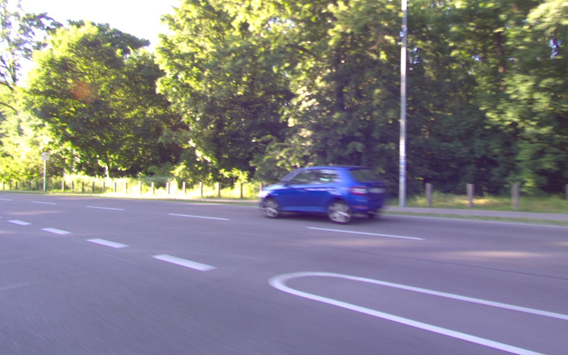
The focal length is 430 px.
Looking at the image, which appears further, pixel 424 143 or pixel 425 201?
pixel 424 143

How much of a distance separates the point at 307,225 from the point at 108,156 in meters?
29.8

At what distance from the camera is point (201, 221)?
39.3 ft

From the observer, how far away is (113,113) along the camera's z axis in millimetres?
34153

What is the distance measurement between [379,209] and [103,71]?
31.8 meters

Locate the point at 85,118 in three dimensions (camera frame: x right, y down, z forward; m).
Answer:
(-14.43, -4.25, 32.96)

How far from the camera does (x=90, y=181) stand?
40.5 metres

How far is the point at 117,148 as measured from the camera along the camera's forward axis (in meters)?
36.0

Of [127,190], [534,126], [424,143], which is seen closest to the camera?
[534,126]

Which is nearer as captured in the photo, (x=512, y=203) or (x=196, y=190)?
(x=512, y=203)

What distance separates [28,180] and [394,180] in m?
45.7

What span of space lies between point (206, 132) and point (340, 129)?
11.9 metres

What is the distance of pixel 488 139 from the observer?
18931 millimetres

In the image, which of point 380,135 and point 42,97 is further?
point 42,97

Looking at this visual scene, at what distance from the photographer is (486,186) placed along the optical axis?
16122mm

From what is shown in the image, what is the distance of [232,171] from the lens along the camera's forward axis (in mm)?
28328

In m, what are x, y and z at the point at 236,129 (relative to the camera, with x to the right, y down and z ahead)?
(-3.58, -3.60, 33.65)

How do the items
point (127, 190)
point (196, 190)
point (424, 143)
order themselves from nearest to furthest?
point (424, 143) < point (196, 190) < point (127, 190)

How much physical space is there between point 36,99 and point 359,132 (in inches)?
991

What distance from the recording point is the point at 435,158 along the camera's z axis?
19.6 m

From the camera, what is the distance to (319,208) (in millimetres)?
11176

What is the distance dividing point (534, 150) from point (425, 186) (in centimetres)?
884

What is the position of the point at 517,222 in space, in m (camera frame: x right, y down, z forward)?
(5.53, 1.05, 9.79)
